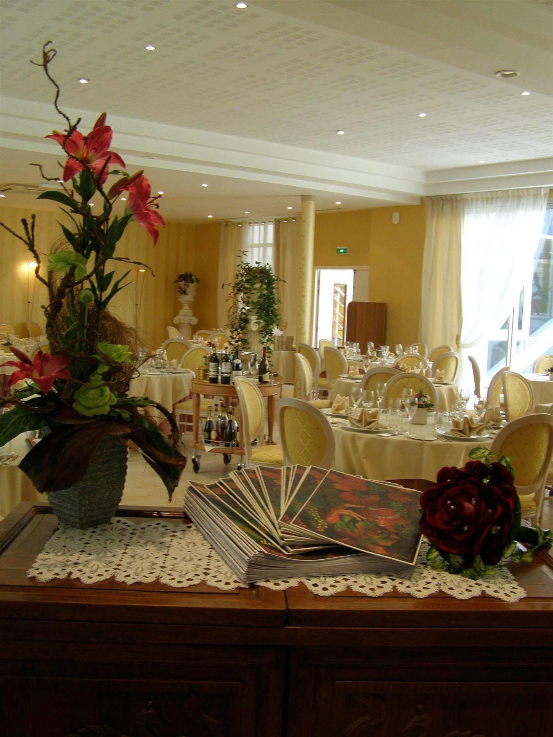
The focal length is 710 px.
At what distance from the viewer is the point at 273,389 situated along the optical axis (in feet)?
22.2

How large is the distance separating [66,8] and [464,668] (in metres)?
5.73

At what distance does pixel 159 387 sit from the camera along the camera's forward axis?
743 cm

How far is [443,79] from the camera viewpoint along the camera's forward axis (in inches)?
264

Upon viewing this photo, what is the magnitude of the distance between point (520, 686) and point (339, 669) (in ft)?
0.91

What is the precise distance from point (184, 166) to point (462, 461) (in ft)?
23.0

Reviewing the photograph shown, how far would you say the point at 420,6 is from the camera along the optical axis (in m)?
4.56

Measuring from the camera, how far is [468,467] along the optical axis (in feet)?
4.01

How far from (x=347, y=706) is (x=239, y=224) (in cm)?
1544

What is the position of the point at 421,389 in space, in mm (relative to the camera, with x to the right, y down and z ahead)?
(1149, 171, 5641)

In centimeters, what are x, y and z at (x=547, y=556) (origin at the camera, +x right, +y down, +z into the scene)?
(49, 34, 128)

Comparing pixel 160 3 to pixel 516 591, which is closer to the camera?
pixel 516 591

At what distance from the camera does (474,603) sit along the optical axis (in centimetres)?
109

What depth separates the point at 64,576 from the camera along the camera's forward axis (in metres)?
1.11

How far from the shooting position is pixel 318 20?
4719 mm

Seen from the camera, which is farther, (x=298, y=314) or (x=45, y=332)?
(x=298, y=314)

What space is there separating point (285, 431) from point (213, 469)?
8.35ft

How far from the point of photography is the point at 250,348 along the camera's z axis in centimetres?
920

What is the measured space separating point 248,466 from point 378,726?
3.90m

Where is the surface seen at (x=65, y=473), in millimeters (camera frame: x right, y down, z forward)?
(-366, 183, 1230)

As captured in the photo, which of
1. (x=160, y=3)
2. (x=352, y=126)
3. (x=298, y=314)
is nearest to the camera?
(x=160, y=3)

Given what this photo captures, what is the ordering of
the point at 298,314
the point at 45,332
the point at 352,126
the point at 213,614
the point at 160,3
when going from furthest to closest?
1. the point at 298,314
2. the point at 352,126
3. the point at 160,3
4. the point at 45,332
5. the point at 213,614

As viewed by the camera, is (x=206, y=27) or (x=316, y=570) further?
(x=206, y=27)
